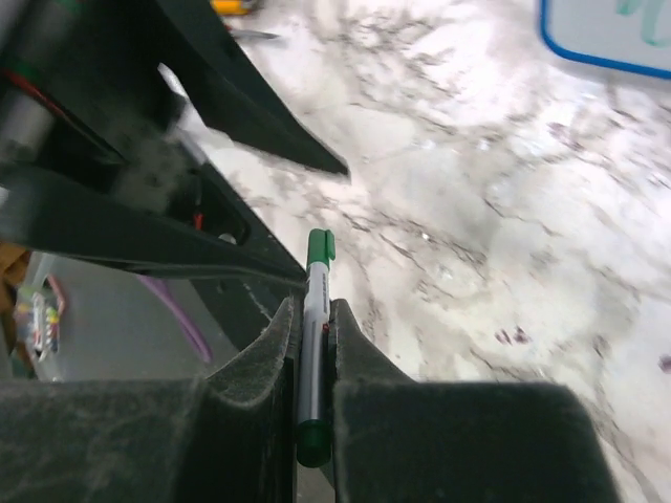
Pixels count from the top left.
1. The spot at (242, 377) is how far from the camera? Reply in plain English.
Estimated at 8.2 centimetres.
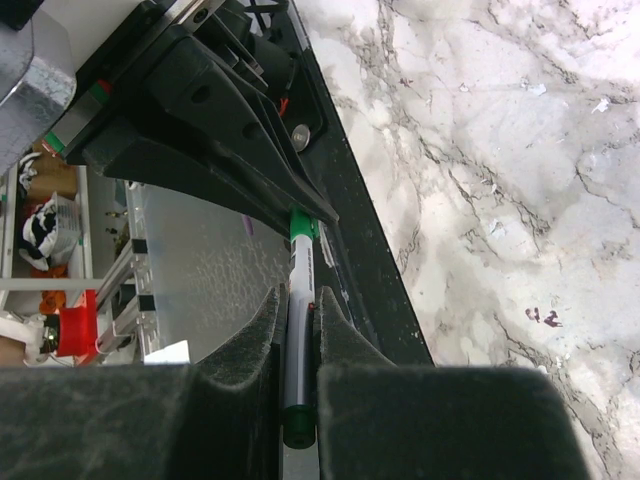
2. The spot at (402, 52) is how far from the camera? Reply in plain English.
Estimated at 34.1 centimetres.
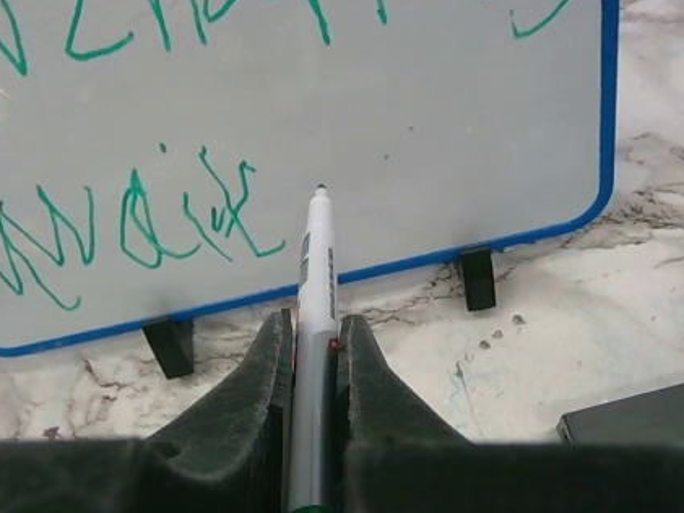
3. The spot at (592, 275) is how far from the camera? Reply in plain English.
Estimated at 28.5 centimetres.
